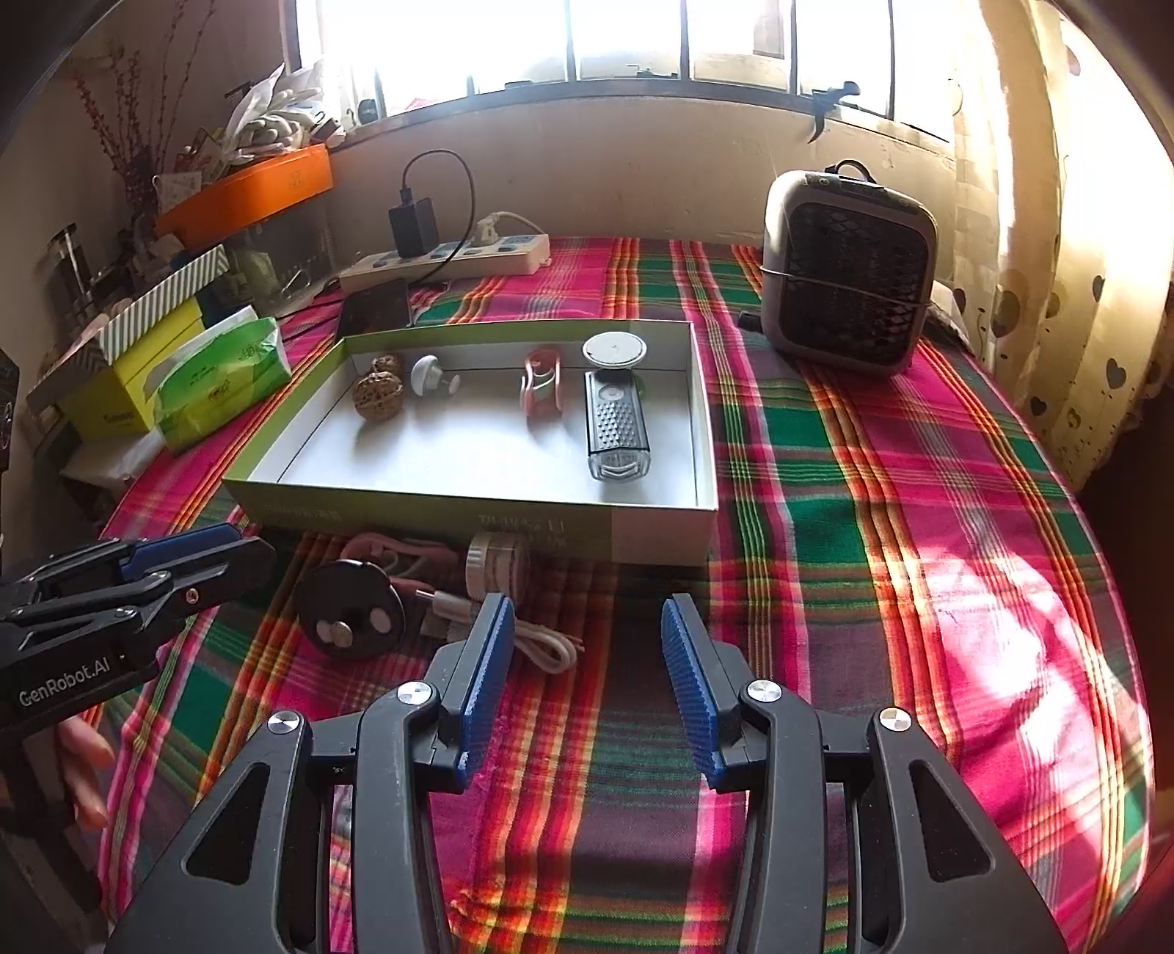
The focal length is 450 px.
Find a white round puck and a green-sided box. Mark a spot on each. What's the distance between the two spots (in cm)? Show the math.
White round puck: at (613, 349), depth ≈ 23.1 cm
Green-sided box: at (462, 465), depth ≈ 22.4 cm
Gap across the image ≈ 9.9 cm
Depth gap = 23.1 - 22.4 = 0.7 cm
Straight-line distance = sqrt(gap across the image^2 + depth gap^2) = sqrt(9.9^2 + 0.7^2) = 9.9 cm
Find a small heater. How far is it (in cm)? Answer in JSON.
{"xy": [850, 249], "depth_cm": 20.8}
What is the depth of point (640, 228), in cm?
51.3
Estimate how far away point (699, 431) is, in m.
0.20
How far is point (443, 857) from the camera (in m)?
0.10
